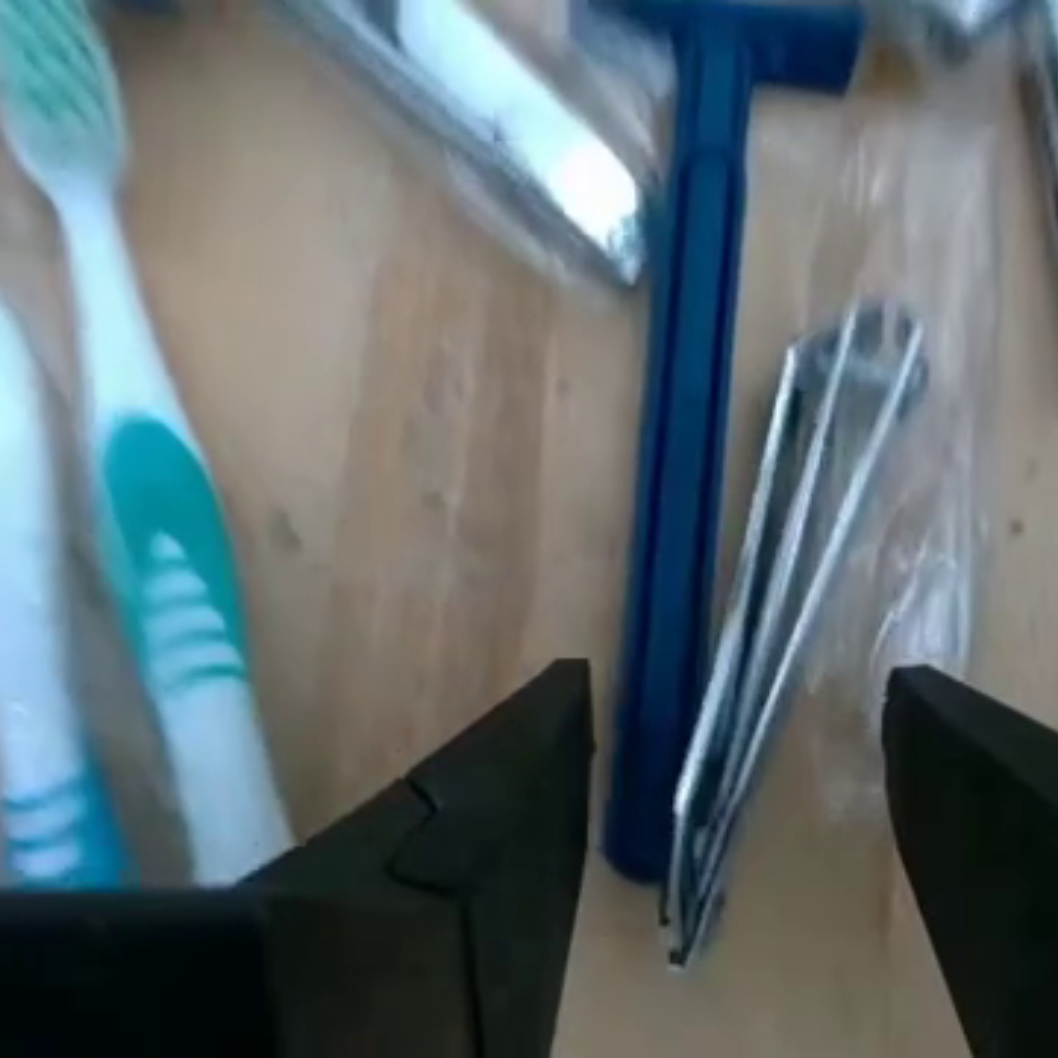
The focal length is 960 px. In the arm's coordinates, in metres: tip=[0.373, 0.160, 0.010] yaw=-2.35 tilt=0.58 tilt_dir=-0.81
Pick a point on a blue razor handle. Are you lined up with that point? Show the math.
Blue razor handle: pixel (671, 504)
Spot straight below the gripper: (733, 696)
Gap right in the image ≈ -0.007 m
Gap up in the image ≈ 0.023 m
Image right, in the arm's axes = (cos(yaw), sin(yaw)) = (cos(-2.35), sin(-2.35)) = (-0.703, -0.711)
Image up, in the arm's axes = (-sin(yaw), cos(yaw)) = (0.711, -0.703)
Move = gap right × image right + gap up × image up = -0.007 × (-0.703, -0.711) + 0.023 × (0.711, -0.703) = (0.021, -0.011) m
Goal = tip + move = (0.373, 0.160) + (0.021, -0.011) = (0.394, 0.149) m
Distance to move = √(0.021² + (-0.011)²) = 0.024 m
Lined up (within 0.02 m)? 0.024 ≥ 0.02, so no
